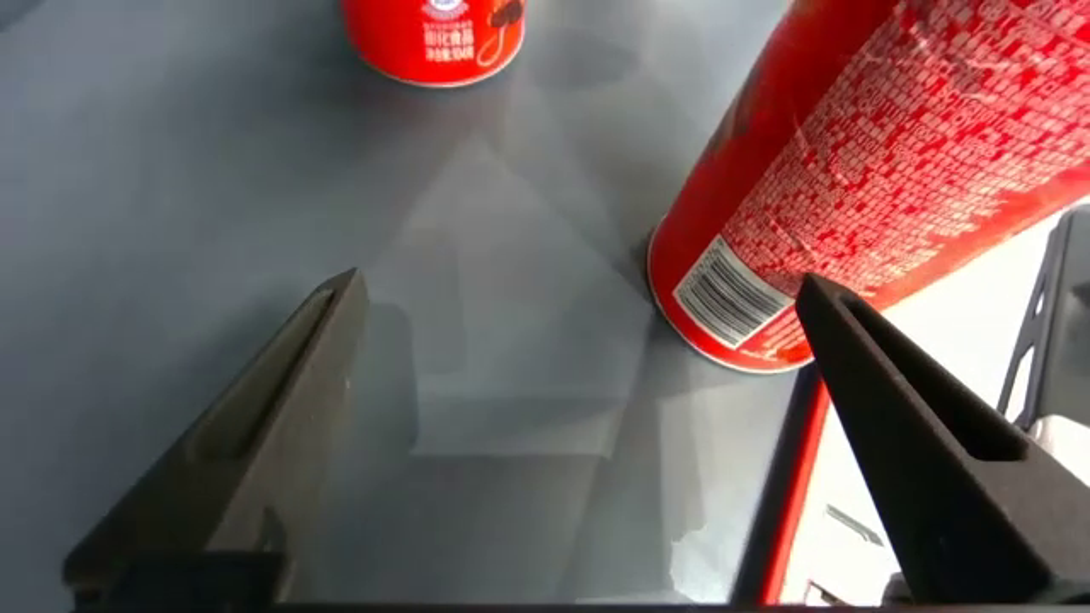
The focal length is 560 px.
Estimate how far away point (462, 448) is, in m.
0.152
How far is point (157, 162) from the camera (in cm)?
17.8
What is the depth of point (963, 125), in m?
0.084
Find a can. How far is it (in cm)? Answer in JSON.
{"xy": [436, 43], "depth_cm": 18.0}
